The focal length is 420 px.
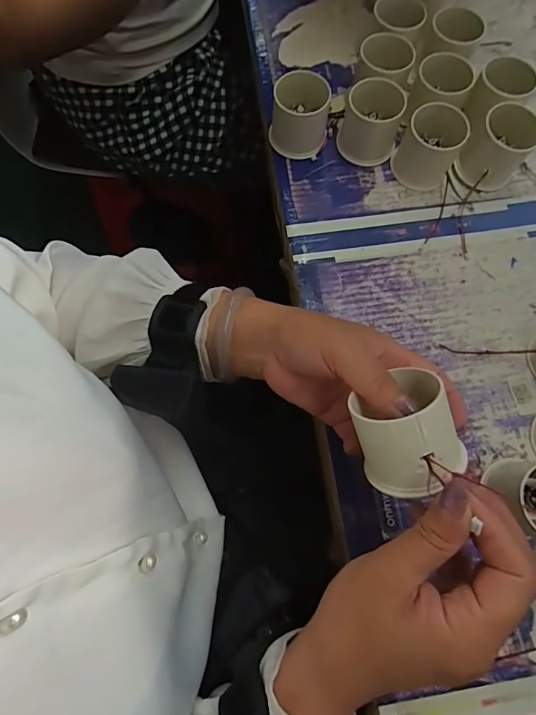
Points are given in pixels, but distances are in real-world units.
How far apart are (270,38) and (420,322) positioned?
355mm

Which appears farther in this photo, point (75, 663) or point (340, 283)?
point (340, 283)

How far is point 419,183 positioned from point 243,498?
0.333 metres

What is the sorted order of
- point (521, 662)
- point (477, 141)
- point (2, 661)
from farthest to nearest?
point (477, 141) > point (521, 662) > point (2, 661)

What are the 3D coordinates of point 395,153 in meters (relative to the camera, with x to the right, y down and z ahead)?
(0.124, -0.198, 0.407)

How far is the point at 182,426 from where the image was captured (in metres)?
0.358

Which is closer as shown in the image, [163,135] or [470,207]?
[470,207]

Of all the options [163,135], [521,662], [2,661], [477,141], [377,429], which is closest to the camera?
[2,661]

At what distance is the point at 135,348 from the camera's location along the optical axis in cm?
30.5

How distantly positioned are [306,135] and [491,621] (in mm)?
394

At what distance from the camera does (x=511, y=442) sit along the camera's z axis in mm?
331

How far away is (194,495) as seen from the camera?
329mm

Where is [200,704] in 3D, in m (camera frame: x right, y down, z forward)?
(-0.039, 0.200, 0.242)

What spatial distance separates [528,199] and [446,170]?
85 millimetres

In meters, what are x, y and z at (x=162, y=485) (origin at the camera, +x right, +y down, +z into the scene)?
(-0.067, 0.081, 0.265)

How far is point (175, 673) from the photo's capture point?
0.220 meters

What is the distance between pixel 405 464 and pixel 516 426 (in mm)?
172

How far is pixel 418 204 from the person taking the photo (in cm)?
39.7

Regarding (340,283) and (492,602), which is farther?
(340,283)

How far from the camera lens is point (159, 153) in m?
0.607

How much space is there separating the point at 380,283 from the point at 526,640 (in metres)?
0.285

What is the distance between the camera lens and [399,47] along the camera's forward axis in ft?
1.301

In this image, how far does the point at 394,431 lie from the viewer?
21.2cm
